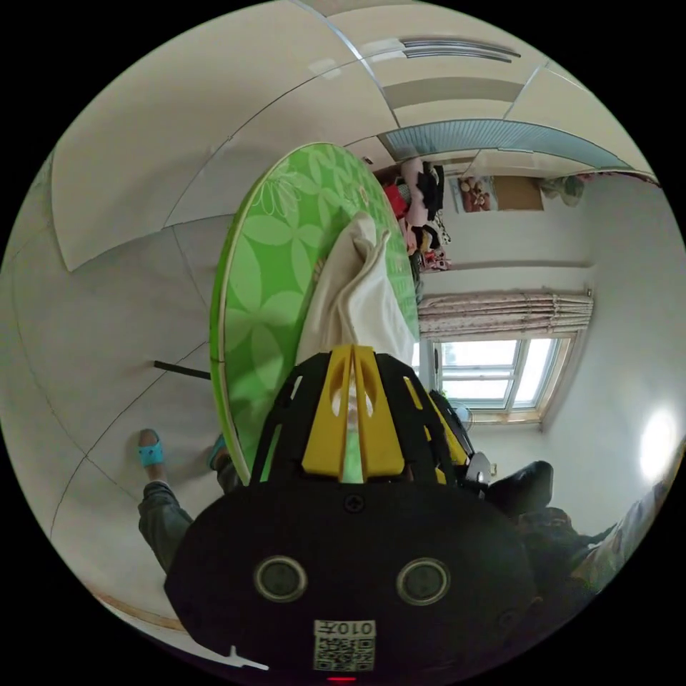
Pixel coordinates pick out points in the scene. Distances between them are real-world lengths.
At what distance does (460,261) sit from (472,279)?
23.1cm

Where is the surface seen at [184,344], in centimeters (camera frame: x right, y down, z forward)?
(-73.5, -2.8, 74.2)

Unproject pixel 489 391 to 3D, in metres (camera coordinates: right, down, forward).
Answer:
(2.450, 0.706, 2.849)

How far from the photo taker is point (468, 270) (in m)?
1.796

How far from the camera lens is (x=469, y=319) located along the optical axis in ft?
6.200

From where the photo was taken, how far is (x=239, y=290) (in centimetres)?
13.7

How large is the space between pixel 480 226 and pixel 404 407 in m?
2.360

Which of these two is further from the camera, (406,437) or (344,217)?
(344,217)

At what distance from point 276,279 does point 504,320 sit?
94.91 inches

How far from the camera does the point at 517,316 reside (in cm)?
166.0

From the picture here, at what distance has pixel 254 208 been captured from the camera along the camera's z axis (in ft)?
0.461

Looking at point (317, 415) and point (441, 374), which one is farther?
point (441, 374)

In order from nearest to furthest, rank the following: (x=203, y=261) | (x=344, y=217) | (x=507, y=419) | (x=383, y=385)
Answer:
(x=383, y=385)
(x=344, y=217)
(x=203, y=261)
(x=507, y=419)

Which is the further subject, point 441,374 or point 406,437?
point 441,374

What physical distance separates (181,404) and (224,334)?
915 millimetres

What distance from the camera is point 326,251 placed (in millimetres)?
245

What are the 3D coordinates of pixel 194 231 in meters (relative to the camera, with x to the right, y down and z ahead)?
(-0.755, -0.594, 0.731)

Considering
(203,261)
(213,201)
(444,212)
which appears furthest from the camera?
(444,212)

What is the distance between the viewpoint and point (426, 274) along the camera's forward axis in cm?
200.3

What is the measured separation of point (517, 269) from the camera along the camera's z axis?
60.50 inches

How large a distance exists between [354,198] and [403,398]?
0.412m

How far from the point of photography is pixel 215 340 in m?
0.125

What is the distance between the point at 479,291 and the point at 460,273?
0.295 meters
